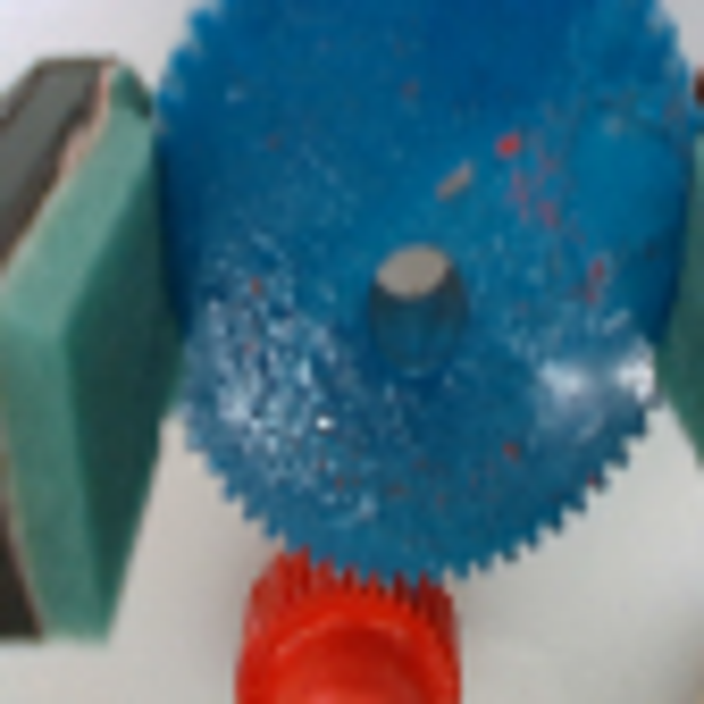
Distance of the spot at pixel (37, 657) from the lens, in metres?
Close to 0.405 m.

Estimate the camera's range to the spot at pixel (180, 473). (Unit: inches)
14.0 in or so.

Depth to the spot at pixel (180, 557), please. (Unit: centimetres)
Depth: 37.7 cm.

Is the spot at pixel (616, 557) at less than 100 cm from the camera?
yes

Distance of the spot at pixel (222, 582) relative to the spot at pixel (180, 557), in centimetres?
Somewhere around 3.1 cm.

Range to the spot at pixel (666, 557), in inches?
That's 15.4 in.

